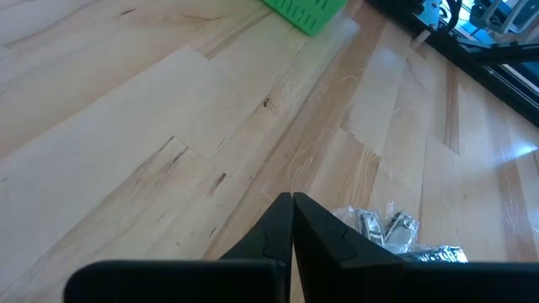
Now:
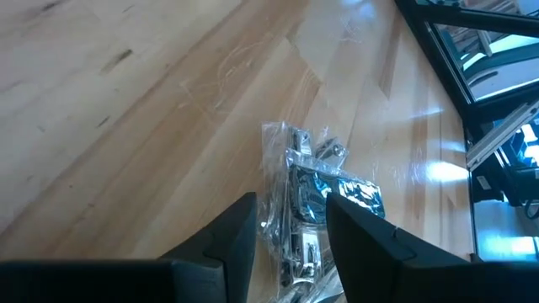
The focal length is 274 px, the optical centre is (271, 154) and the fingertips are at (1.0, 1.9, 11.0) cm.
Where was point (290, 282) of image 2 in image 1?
out of view
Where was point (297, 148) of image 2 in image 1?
[366, 230]
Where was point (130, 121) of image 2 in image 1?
[230, 227]
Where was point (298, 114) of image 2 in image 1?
[362, 194]
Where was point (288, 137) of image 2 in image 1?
[356, 220]
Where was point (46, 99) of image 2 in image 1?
[179, 222]
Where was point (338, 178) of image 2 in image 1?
[411, 254]
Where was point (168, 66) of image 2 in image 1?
[251, 178]
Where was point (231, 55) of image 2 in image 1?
[296, 157]
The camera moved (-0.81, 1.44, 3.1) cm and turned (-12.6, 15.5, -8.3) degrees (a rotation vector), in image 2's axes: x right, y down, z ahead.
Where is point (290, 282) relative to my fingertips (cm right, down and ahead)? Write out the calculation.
In image 1: out of view, so can't triangulate
Depth by eye ~ 12.6 cm
Right of the camera = (x - centre x) * depth / focal length = (290 - 271) * 12.6 / 274 = 0.9 cm
Down from the camera = (y - centre y) * depth / focal length = (282 - 154) * 12.6 / 274 = 5.9 cm
From the fingertips = (right, down, depth) - fingertips = (0.9, 5.9, 12.6) - (1.0, 1.9, 11.0) = (-0.1, 4.0, 1.6) cm
Would the fingertips close on that exact spot? no
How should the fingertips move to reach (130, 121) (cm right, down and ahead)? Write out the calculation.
In image 1: (230, 227)
Lens distortion: small
Corrected for the turn = (230, 227) rotated by (12.6, -15.5, 8.3) degrees = (145, 156)
Disparity in y = 156 - 121 = 35 px
Pixels from centre = 156 - 154 = 2 px
Depth = (focal length * move down - pixels from centre * move ahead) / disparity = (274 * 1.44 - 2 * 3.1) / 35 = (394.56 - 6.2) / 35 = 388.36 / 35 = 11.1 cm
Right of the camera = (x - centre x) * depth / focal length = (130 - 271) * 11.1 / 274 = -5.7 cm
Down from the camera = (y - centre y) * depth / focal length = (121 - 154) * 11.1 / 274 = -1.3 cm
From the fingertips = (right, down, depth) - fingertips = (-5.7, -1.3, 11.1) - (1.0, 1.9, 11.0) = (-6.7, -3.2, 0.1) cm
Would the fingertips close on that exact spot? no
